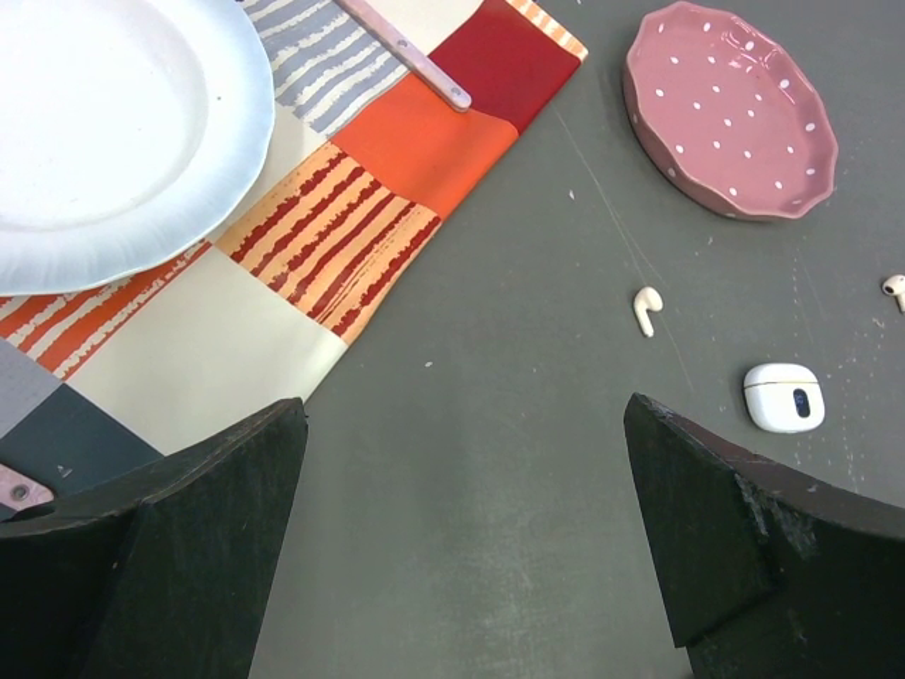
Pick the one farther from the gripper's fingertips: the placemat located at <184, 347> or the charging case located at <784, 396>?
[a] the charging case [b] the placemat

[a] the charging case

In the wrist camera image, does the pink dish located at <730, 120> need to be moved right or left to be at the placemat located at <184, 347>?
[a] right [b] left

[b] left

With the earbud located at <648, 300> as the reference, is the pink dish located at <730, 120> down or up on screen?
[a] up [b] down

[a] up

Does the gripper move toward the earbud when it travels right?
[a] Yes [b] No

[a] Yes

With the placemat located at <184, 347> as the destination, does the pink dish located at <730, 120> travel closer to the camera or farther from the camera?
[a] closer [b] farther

[a] closer

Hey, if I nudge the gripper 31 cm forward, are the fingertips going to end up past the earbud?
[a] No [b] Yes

[b] Yes

